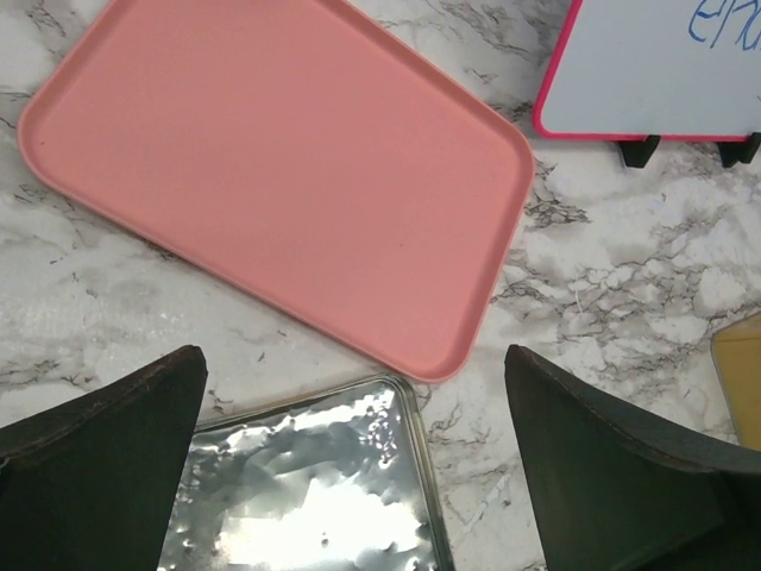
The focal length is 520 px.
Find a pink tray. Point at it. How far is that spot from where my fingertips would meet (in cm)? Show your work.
Where the fingertips would meet: at (352, 357), depth ~ 14.9 cm
Pink tray: at (241, 121), depth ~ 33.5 cm
Ahead = object depth - fingertip depth = 33.5 - 14.9 = 18.6 cm
Right of the fingertips ~ -8.1 cm
Down from the fingertips ~ -12.9 cm
Total distance = sqrt(ahead**2 + right**2 + down**2) = sqrt(18.6**2 + (-8.1)**2 + (-12.9)**2) = 24.0 cm
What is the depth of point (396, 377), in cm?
34.6
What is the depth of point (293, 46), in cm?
35.7
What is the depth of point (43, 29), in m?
0.298
